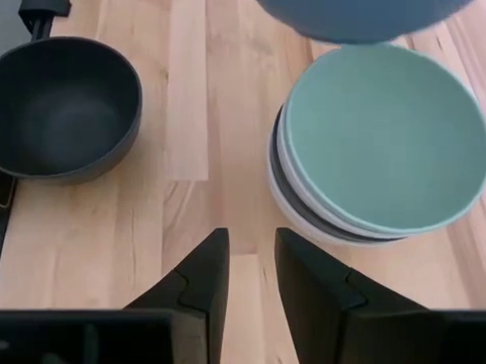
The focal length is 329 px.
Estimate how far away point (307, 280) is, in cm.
7.7
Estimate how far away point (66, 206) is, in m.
0.32
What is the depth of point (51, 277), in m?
0.30
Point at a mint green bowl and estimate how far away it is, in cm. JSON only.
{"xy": [385, 136], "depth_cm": 27.5}
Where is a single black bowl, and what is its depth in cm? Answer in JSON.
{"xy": [54, 106], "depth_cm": 33.6}
